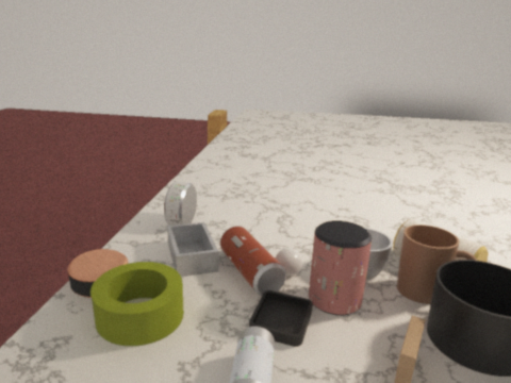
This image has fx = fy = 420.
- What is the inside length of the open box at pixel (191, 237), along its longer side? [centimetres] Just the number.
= 9.3
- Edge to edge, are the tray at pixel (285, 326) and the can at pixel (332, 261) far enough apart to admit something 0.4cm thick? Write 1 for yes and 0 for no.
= 1
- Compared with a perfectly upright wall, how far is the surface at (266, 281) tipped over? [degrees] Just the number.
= 0
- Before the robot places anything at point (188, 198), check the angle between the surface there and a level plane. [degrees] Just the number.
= 89
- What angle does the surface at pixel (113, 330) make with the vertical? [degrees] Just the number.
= 0
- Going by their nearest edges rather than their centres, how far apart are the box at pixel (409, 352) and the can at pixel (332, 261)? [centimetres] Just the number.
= 7.7
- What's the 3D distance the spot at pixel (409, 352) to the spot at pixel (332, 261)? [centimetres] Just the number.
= 13.9
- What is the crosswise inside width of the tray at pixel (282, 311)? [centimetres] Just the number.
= 6.0
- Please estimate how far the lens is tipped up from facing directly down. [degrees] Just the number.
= 68
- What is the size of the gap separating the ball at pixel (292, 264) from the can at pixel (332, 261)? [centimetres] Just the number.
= 3.0
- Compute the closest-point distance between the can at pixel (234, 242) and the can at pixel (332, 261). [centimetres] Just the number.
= 3.3
